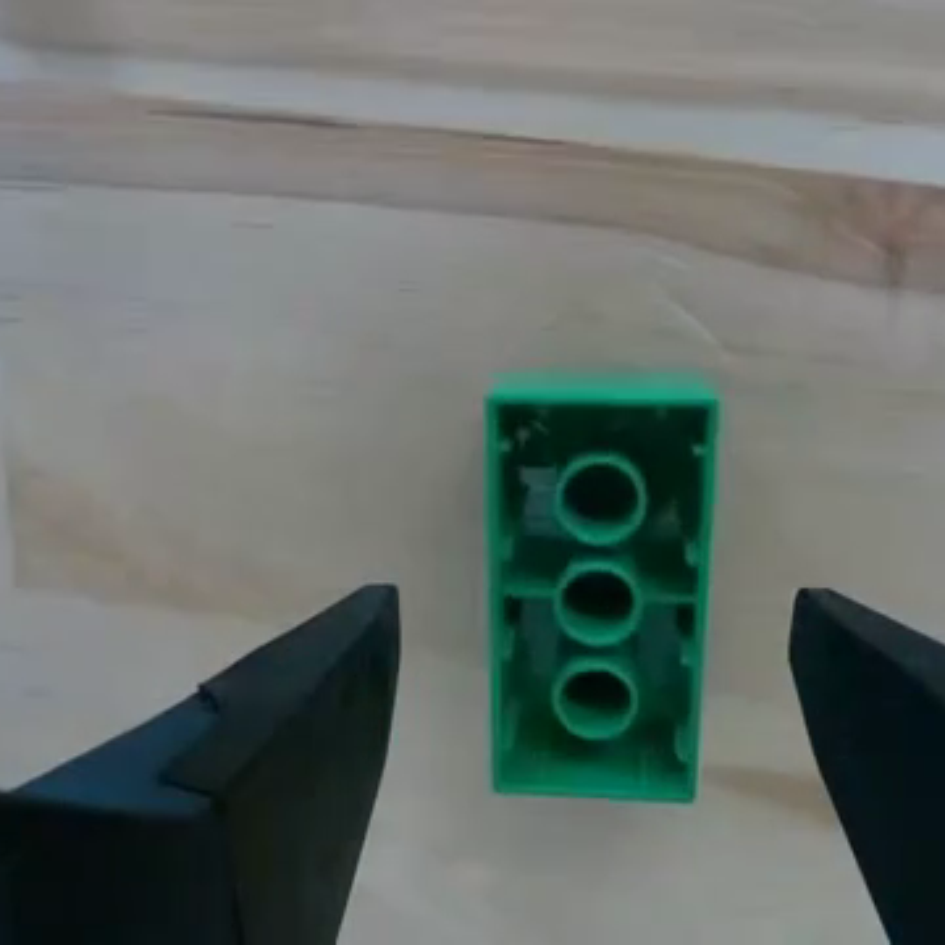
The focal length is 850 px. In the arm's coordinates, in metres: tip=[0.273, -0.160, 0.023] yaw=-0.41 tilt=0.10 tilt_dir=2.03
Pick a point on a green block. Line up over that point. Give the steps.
Green block: pixel (597, 442)
Spot straight below the gripper: (608, 572)
Gap right in the image ≈ -0.002 m
Gap up in the image ≈ 0.020 m
Image right, in the arm's axes = (cos(yaw), sin(yaw)) = (cos(-0.41), sin(-0.41)) = (0.917, -0.399)
Image up, in the arm's axes = (-sin(yaw), cos(yaw)) = (0.399, 0.917)
Move = gap right * image right + gap up * image up = -0.002 * (0.917, -0.399) + 0.020 * (0.399, 0.917) = (0.006, 0.019) m
Goal = tip + move = (0.273, -0.160) + (0.006, 0.019) = (0.279, -0.141) m
Length of the move = sqrt(0.006^2 + 0.019^2) = 0.01992 m
Already lined up (within 0.02 m)? 0.01992 < 0.02, so yes
